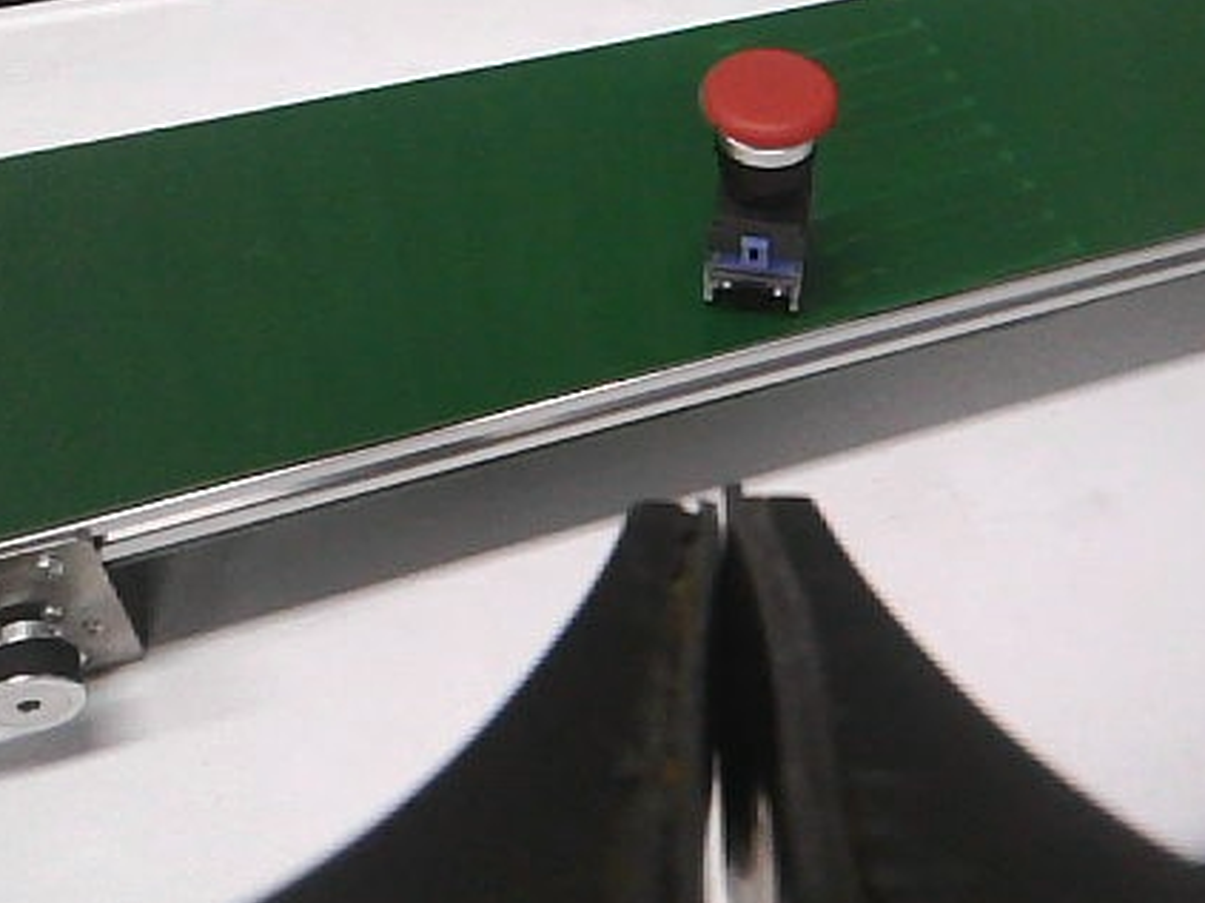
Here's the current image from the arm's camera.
[INFO] the red button at (773, 98) measured width: 1.4 inches
[INFO] the red button at (773, 98) observed depth: 15.0 inches
